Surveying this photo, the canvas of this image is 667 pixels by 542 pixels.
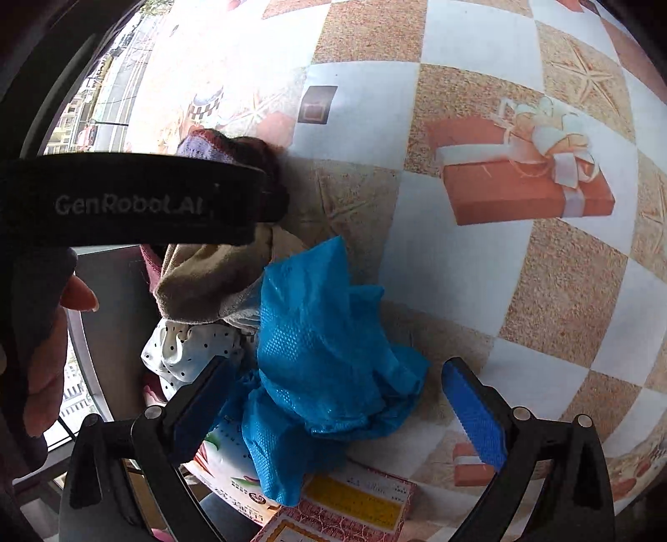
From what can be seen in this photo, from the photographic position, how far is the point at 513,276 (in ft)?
0.316

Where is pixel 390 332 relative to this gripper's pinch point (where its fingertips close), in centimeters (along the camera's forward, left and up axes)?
(-0.2, -2.6, 1.2)

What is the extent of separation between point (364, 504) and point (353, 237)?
6.61 inches

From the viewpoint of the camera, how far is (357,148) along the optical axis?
0.374 feet

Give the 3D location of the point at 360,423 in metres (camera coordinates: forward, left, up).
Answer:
(0.092, -0.010, -0.055)

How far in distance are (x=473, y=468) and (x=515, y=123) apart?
0.200 meters

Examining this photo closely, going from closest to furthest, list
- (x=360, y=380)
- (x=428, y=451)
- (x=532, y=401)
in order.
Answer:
(x=360, y=380), (x=532, y=401), (x=428, y=451)

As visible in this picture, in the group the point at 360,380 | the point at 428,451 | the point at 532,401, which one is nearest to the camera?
the point at 360,380

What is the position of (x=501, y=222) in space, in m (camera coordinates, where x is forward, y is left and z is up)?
(0.094, -0.073, 0.028)

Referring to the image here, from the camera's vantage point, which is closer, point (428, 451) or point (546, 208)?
point (546, 208)

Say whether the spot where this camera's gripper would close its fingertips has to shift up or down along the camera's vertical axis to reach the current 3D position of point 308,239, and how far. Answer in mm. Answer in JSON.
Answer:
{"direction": "up", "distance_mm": 61}

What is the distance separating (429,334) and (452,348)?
14 mm

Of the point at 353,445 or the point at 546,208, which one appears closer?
the point at 546,208

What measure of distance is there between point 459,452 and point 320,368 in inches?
4.79

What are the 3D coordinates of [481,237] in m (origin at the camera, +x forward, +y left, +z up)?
(0.100, -0.064, 0.021)

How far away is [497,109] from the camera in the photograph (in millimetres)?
81

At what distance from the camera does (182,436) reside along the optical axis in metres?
0.063

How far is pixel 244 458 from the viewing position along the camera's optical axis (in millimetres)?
129

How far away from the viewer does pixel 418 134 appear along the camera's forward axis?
0.330 ft

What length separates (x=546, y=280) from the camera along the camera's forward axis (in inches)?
3.50

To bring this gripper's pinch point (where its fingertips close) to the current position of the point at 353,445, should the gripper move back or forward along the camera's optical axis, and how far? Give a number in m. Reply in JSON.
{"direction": "forward", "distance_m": 0.024}

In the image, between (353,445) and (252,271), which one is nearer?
(252,271)

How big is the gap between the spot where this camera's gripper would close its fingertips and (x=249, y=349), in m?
0.076

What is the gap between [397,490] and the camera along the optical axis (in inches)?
5.32

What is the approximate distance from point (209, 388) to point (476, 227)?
0.430 ft

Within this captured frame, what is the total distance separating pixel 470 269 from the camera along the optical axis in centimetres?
10.5

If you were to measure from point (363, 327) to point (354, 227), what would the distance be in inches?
2.31
